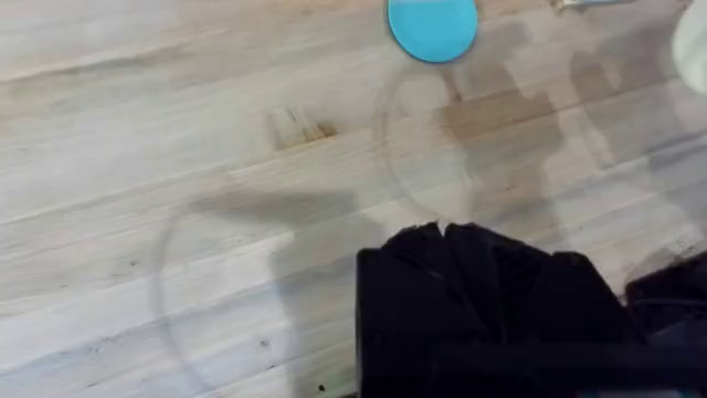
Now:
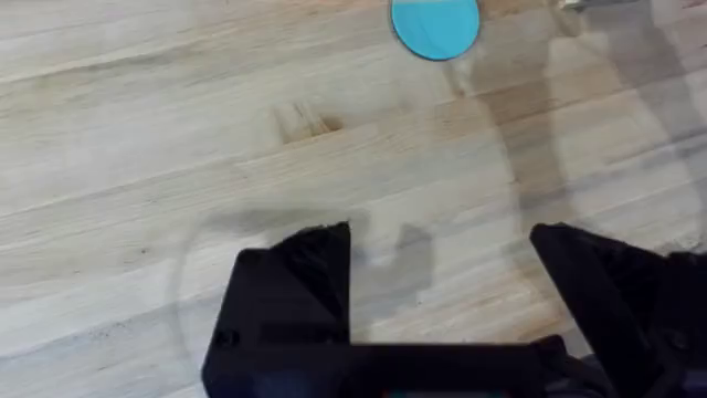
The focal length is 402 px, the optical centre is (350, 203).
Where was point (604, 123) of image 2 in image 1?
[600, 127]
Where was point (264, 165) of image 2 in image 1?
[257, 172]
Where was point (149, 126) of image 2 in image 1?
[136, 133]
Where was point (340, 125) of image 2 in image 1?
[335, 131]
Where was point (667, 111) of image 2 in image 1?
[662, 114]
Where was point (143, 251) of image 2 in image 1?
[132, 263]
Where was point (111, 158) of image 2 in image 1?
[95, 167]
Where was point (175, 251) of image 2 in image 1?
[165, 263]
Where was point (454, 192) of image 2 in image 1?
[451, 199]
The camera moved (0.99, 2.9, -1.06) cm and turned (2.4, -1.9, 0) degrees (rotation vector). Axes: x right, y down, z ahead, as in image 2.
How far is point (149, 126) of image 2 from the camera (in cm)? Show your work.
Match in image 1: (136, 133)
Lens distortion: small
Without the rotation = (136, 133) rotated by (-2.4, 1.9, 0) degrees = (154, 151)
Parallax in y = 151 - 126 = 25 px
Pixels from centre = 151 - 203 = -52 px
Depth = (focal length * move down - pixels from centre * move ahead) / parallax = (402 * 2.9 - (-52) * (-1.06)) / 25 = (1165.8 - 55.12) / 25 = 1110.68 / 25 = 44.4 cm
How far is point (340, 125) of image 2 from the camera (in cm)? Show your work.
Match in image 1: (335, 131)
Lens distortion: small
Without the rotation = (335, 131) rotated by (-2.4, 1.9, 0) degrees = (348, 148)
Parallax in y = 148 - 125 = 23 px
Pixels from centre = 148 - 203 = -55 px
Depth = (focal length * move down - pixels from centre * move ahead) / parallax = (402 * 2.9 - (-55) * (-1.06)) / 23 = (1165.8 - 58.3) / 23 = 1107.5 / 23 = 48.2 cm
